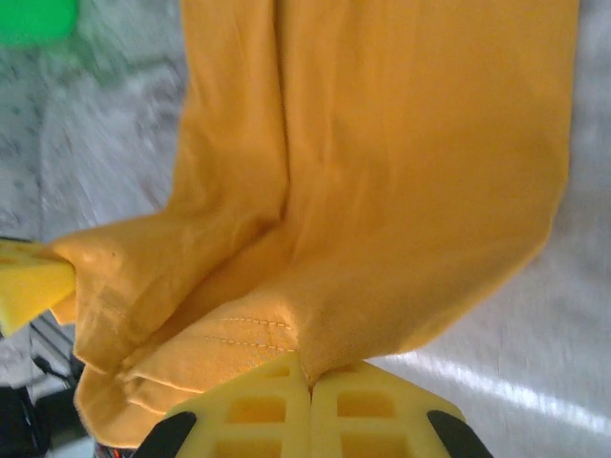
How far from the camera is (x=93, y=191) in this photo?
0.435 metres

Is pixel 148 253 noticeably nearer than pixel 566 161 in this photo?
No

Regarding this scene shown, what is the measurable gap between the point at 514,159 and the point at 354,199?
77mm

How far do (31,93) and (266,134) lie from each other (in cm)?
55.2

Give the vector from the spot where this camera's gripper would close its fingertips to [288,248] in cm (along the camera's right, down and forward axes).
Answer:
(-1.2, -2.4, 13.2)

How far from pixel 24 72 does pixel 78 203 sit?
0.292m

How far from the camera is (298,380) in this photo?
7.5cm

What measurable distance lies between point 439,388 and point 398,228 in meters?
0.080

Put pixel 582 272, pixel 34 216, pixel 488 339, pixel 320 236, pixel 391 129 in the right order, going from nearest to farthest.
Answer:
1. pixel 582 272
2. pixel 488 339
3. pixel 391 129
4. pixel 320 236
5. pixel 34 216

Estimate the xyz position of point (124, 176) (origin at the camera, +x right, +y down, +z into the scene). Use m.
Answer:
(-0.187, -0.055, 0.381)

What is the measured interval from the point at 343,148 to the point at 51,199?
0.512m

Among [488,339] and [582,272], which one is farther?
[488,339]

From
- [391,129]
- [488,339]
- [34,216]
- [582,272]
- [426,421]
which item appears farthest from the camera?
[34,216]

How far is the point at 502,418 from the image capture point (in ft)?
0.531

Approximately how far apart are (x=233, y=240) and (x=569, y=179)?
16.5cm

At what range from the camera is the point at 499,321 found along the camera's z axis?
0.528 feet

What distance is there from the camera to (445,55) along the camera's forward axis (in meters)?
0.168

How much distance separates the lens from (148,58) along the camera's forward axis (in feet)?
1.115

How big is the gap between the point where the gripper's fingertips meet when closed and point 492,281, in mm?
89

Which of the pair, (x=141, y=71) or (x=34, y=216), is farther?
(x=34, y=216)

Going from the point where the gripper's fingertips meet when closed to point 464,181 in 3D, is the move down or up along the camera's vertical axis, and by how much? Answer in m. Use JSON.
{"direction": "up", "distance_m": 0.057}

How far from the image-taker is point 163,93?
32.6cm

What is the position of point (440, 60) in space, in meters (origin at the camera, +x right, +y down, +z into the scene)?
(0.061, -0.078, 0.170)

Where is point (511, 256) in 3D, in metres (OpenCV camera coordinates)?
(0.081, 0.011, 0.147)

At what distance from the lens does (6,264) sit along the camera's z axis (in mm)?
179

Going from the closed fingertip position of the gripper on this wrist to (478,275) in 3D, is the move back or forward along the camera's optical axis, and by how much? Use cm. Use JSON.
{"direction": "forward", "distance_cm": 4.9}

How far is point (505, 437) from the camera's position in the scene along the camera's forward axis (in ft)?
0.529
